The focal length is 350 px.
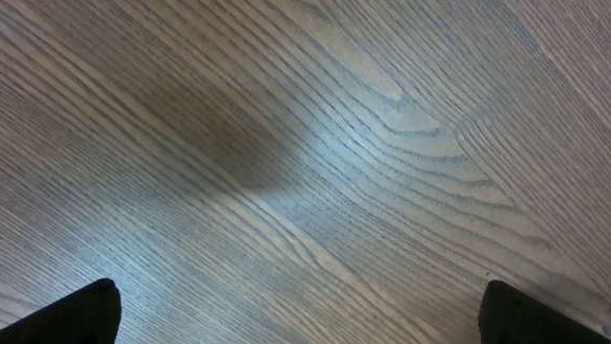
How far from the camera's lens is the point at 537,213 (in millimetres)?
282

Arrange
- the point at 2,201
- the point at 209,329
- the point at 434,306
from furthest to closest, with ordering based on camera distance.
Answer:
the point at 434,306 > the point at 209,329 > the point at 2,201

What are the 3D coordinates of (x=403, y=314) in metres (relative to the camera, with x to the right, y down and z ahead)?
(0.081, 0.119, 0.284)

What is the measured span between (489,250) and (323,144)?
16.6 cm

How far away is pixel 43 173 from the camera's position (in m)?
0.219

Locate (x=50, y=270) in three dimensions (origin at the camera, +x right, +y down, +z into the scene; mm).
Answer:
(-181, 70, 234)

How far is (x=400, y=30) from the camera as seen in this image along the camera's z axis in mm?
235

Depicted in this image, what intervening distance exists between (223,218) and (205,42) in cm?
11.9

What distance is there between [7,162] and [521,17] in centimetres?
36.1

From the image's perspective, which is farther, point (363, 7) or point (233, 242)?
point (233, 242)

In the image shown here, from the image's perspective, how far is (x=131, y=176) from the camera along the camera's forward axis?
8.99 inches

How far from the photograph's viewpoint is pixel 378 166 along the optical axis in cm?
25.3

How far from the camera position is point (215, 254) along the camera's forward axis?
0.249 metres

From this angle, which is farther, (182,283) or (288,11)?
(182,283)

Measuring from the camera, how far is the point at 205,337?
0.263m

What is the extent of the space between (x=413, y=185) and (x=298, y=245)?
97mm

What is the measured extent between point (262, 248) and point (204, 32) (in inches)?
6.02

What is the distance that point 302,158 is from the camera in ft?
0.799

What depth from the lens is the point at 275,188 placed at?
0.805 ft

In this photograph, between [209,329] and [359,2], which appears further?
[209,329]

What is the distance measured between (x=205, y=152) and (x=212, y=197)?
0.104ft

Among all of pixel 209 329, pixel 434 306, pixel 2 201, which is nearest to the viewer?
pixel 2 201

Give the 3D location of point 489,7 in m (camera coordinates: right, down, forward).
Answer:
(0.127, -0.113, 0.241)
